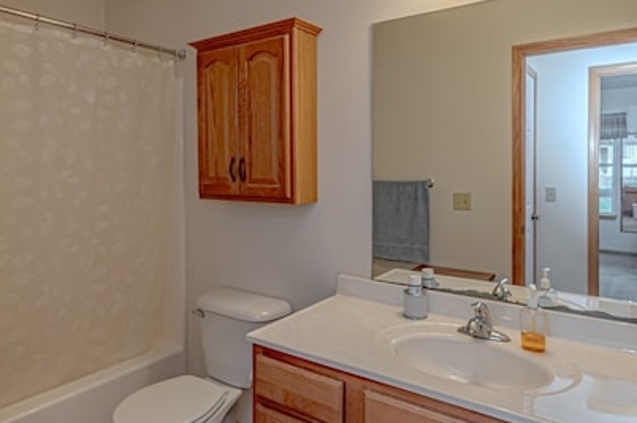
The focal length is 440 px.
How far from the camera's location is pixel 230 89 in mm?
1962

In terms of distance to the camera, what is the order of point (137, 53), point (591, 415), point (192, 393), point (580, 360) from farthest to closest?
1. point (137, 53)
2. point (192, 393)
3. point (580, 360)
4. point (591, 415)

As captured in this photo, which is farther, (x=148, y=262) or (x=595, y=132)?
(x=148, y=262)

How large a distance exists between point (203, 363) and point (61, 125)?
1431mm

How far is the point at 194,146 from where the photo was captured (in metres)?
2.46

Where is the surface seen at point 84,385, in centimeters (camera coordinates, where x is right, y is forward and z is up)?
(-110, 220, -81)

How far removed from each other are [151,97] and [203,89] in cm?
48

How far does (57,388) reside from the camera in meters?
2.16

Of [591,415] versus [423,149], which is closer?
[591,415]

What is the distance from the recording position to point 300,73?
1802 millimetres

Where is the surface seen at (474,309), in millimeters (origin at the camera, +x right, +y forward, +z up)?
(526, 1532, -323)

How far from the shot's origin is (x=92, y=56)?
6.96 ft

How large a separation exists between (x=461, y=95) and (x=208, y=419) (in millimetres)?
1565

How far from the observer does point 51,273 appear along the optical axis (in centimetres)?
208

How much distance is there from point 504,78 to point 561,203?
0.47 meters

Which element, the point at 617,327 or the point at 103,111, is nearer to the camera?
the point at 617,327

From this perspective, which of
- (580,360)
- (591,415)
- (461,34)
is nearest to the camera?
(591,415)

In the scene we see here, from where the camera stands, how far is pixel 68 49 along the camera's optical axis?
79.8 inches

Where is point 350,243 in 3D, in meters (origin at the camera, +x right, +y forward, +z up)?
(0.14, 1.89, -0.13)

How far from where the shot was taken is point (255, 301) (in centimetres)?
210

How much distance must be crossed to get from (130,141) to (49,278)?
2.46 feet

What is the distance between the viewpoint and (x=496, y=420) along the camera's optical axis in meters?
1.07

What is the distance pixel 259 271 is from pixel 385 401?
1112 mm
